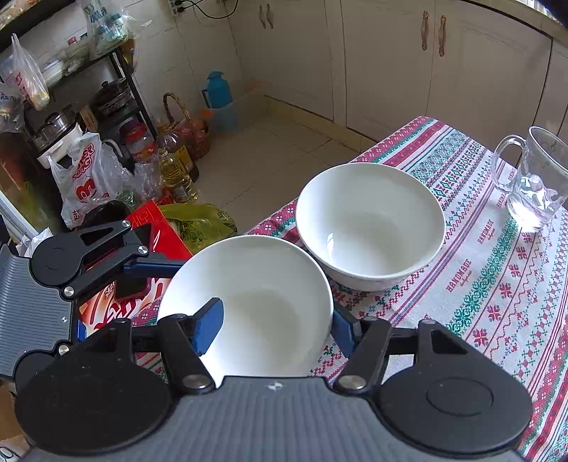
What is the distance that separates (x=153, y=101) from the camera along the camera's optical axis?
4.054ft

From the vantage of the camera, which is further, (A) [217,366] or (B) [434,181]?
(B) [434,181]

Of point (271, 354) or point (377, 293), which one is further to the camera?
point (377, 293)

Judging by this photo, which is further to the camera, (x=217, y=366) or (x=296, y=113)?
(x=296, y=113)

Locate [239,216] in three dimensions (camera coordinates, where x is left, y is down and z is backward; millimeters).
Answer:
(141, -106, -1056)

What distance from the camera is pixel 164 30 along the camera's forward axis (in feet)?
3.266

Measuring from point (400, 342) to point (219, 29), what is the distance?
5.647 feet

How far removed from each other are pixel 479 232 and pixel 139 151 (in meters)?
1.329

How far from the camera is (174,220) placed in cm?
75.7

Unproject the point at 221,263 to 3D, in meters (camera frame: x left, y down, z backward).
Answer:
(0.035, 0.013, -0.169)

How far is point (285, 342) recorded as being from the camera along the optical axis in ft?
0.488

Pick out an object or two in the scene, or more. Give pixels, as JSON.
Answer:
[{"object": "glass mug", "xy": [533, 185]}]

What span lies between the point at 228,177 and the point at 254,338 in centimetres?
113.2

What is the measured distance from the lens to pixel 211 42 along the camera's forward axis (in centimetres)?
119.1

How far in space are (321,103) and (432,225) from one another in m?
1.187

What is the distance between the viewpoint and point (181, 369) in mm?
61

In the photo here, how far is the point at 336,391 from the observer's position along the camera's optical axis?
55mm

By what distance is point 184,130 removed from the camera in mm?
1171
